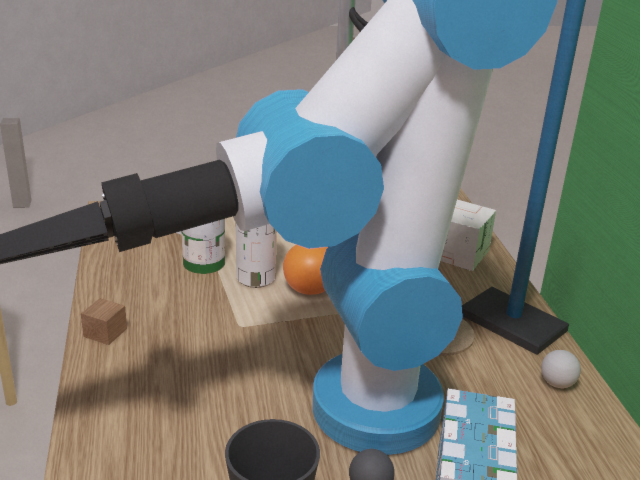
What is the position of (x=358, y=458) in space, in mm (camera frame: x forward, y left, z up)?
(749, -36, -203)

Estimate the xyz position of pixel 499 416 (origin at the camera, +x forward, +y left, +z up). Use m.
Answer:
(0.747, -0.166, -0.163)

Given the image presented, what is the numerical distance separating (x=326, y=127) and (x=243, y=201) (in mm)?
91

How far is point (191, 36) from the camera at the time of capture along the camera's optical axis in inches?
170.43

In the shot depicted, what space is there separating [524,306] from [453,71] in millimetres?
463

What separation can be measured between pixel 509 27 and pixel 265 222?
25.4 centimetres

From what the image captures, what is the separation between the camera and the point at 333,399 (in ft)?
2.705

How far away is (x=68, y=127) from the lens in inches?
145.59

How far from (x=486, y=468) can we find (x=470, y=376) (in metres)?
0.240

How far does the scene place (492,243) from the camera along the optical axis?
3.937 ft

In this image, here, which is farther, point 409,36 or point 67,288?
point 67,288

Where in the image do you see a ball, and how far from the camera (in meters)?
(561,368), 0.888 meters

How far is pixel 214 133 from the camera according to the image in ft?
12.192

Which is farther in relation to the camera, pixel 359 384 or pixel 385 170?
pixel 359 384

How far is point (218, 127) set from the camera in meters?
3.783

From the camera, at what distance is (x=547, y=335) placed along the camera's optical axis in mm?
974

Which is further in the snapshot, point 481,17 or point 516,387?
point 516,387

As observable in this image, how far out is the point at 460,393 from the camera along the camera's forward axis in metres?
0.773
